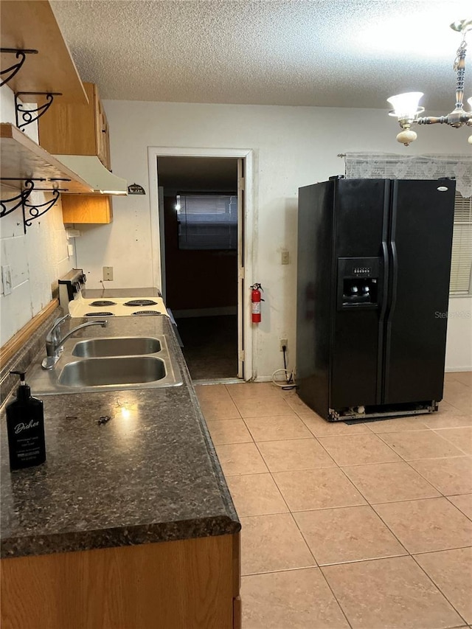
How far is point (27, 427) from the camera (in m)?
1.02
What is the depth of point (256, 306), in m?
4.14
